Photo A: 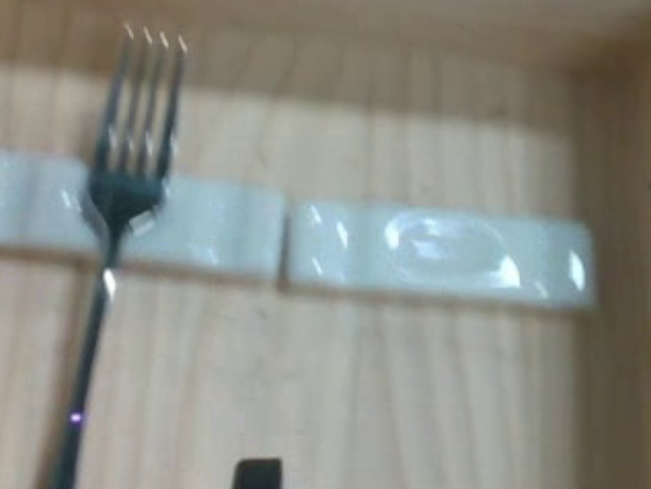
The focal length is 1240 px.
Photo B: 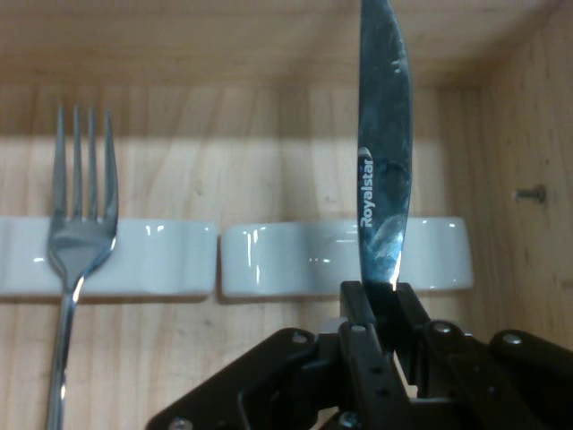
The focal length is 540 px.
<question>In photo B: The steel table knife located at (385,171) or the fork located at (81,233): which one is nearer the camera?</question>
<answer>the steel table knife</answer>
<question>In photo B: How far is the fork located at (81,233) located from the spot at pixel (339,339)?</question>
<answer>roughly 14.3 cm</answer>
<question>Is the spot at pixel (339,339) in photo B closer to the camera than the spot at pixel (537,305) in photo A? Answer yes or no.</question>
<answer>yes</answer>
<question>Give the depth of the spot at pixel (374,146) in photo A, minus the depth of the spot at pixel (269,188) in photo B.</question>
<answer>21.2 cm</answer>
